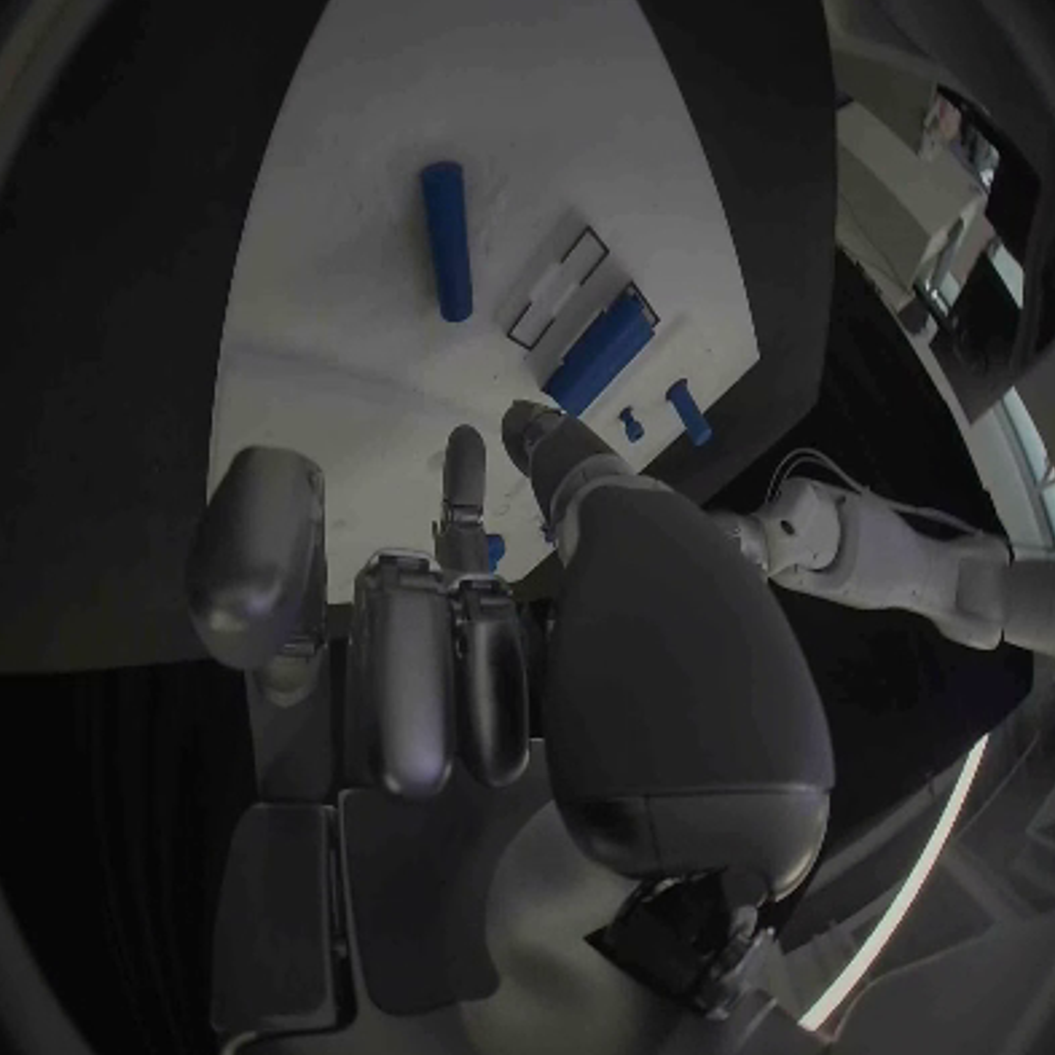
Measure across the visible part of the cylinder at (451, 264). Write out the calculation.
Actual size ≈ 5.4 cm
Endpoints: (439, 162), (459, 321)
Apparent size = √((459 - 439)² + (321 - 162)²) = 160 px
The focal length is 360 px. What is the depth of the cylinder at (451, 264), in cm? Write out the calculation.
Distance from the camera = focal length · actual size / apparent size = 360 · 5.4 / 160 = 12.2 cm
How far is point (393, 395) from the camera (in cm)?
16.9
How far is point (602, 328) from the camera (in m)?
0.171
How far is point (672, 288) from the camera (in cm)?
19.6
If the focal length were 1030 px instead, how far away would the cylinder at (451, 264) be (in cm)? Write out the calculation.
Distance from the camera = focal length · actual size / apparent size = 1030 · 5.4 / 160 = 34.8 cm
